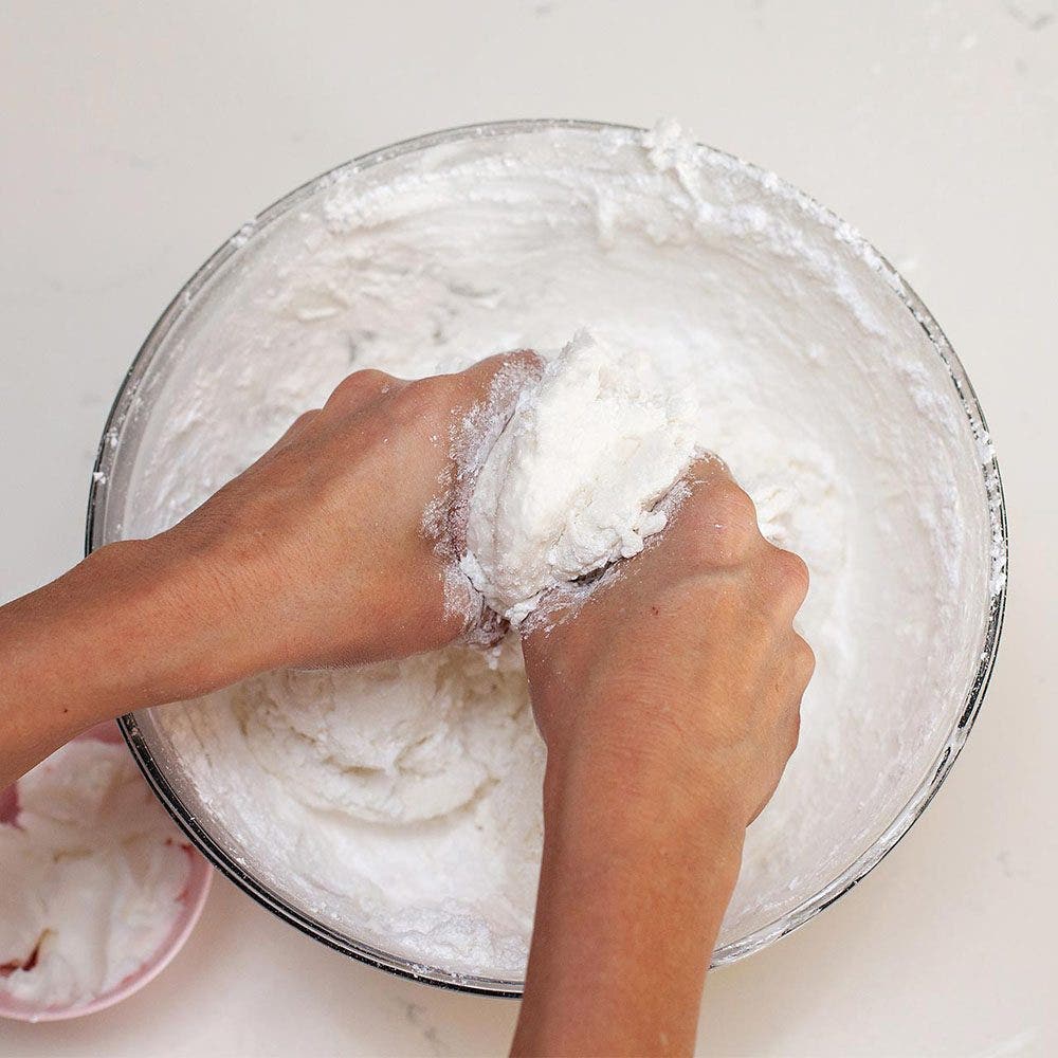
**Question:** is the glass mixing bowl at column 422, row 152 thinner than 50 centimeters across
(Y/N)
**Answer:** Y

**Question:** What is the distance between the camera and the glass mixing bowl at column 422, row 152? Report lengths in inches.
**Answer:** 22 inches

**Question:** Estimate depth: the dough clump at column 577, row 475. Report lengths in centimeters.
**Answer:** 50 centimeters

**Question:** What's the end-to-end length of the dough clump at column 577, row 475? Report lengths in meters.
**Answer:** 0.09 meters

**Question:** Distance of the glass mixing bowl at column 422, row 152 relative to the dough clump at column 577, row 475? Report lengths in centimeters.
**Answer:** 13 centimeters

